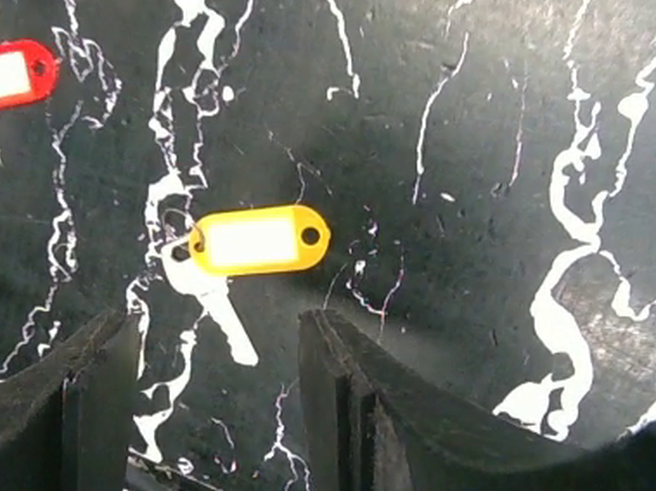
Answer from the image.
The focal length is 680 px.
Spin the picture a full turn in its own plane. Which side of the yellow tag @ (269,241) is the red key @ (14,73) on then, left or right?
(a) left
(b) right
(a)
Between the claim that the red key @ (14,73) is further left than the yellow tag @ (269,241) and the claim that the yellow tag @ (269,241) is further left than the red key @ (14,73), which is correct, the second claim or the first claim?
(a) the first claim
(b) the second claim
(a)
